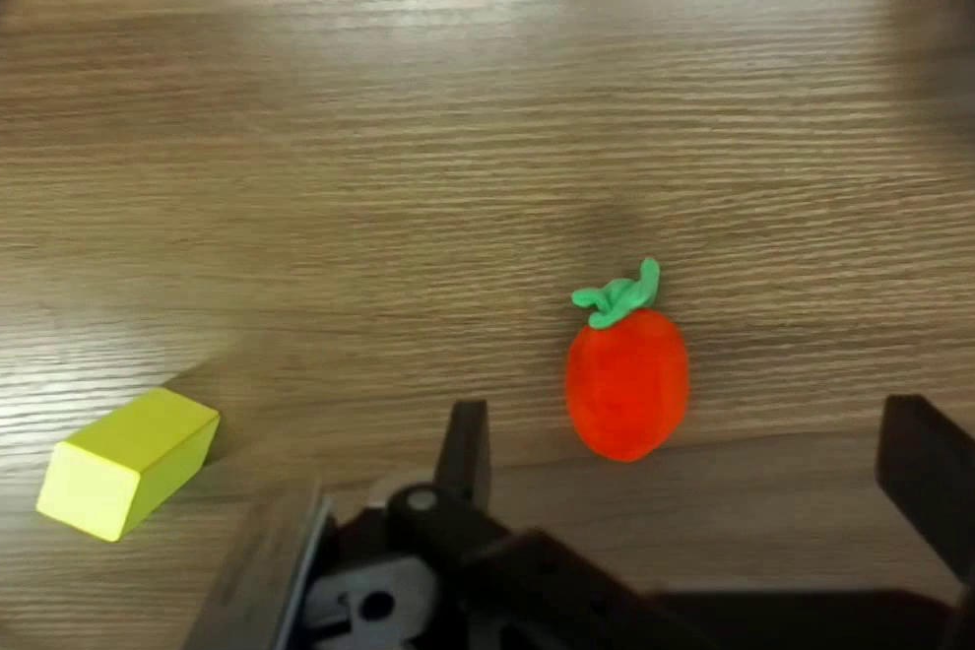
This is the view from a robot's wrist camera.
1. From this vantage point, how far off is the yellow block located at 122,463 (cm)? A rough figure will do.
27 centimetres.
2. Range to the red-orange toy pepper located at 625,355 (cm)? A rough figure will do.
25 centimetres.
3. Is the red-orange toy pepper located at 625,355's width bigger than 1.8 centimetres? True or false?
True.
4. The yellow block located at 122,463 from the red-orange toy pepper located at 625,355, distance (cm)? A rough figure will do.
19 centimetres.
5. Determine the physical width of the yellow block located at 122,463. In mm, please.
40 millimetres.
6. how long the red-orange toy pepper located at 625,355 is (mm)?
64 millimetres.
